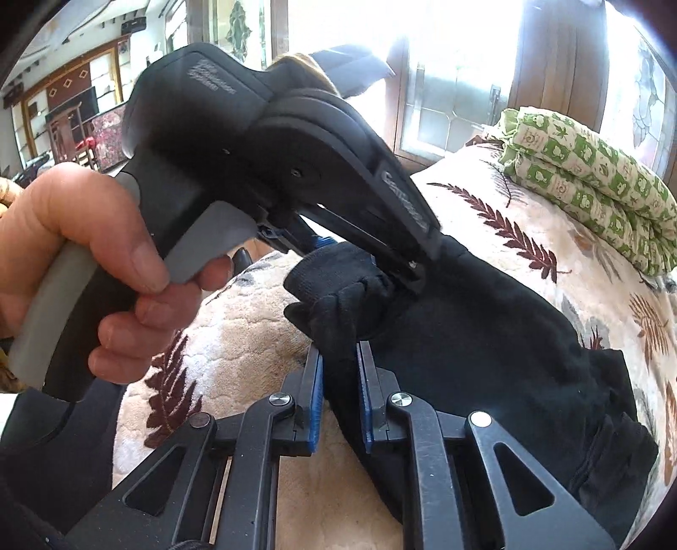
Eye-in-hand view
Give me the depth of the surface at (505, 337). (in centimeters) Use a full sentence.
The camera is separated from the surface at (505, 337) by 14.9 cm.

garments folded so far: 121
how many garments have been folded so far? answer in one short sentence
121 garments have been folded so far.

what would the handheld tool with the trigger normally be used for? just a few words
gripping and picking things up

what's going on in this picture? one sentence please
a hand is holding a black and grey gripper tool over some dark fabric on a leaf-patterned cover, with another pair of gripper jaws at the bottom and bright windows behind.

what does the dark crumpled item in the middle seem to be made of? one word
fabric

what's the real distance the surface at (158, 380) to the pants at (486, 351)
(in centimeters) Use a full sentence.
Taking depth into account, the surface at (158, 380) and the pants at (486, 351) are 23.1 cm apart.

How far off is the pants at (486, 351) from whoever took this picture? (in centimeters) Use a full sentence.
The camera sees the pants at (486, 351) at a depth of 14.7 cm.

